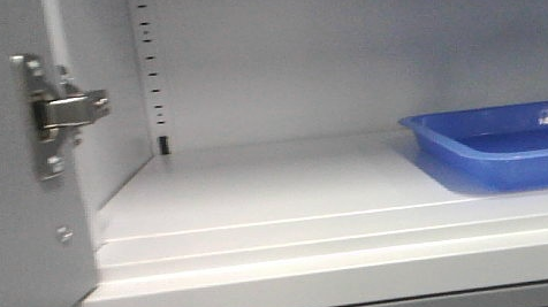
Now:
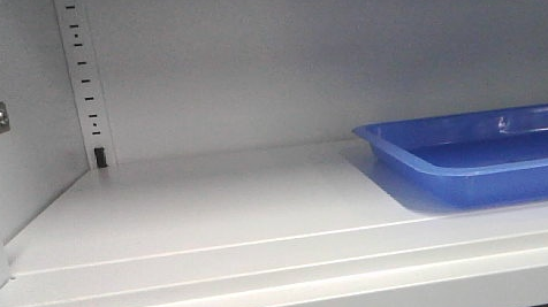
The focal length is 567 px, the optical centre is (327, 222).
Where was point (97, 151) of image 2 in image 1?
[161, 139]
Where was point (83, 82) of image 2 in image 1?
[150, 75]
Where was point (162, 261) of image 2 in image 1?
[231, 232]
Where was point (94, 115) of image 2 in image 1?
[160, 106]
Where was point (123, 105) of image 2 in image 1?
[185, 97]
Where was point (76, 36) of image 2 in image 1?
[146, 33]
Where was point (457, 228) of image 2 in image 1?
[496, 207]
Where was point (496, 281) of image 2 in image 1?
[531, 253]
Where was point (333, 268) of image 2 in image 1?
[382, 239]
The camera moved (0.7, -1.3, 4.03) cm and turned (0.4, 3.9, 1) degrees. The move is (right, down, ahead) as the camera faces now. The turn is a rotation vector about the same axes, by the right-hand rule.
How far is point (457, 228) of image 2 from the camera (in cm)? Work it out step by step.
Match in image 1: (496, 207)
Lens distortion: small
Without the rotation = (496, 207) rotated by (-0.4, -3.9, -1) degrees = (454, 209)
Parallax in y = 209 - 228 = -19 px
Pixels from centre = 209 - 222 = -13 px
Depth = (focal length * move down - pixels from centre * move ahead) / parallax = (567 * (-1.3) - (-13) * 4.03) / (-19) = (-737.1 - (-52.39)) / (-19) = -684.71 / (-19) = 36.0 cm
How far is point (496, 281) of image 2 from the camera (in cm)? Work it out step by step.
Match in image 1: (531, 253)
Lens distortion: small
Without the rotation = (531, 253) rotated by (-0.4, -3.9, -1) degrees = (489, 253)
Parallax in y = 253 - 281 = -28 px
Pixels from centre = 253 - 222 = 31 px
Depth = (focal length * move down - pixels from centre * move ahead) / parallax = (567 * (-1.3) - 31 * 4.03) / (-28) = (-737.1 - 124.93) / (-28) = -862.03 / (-28) = 30.8 cm
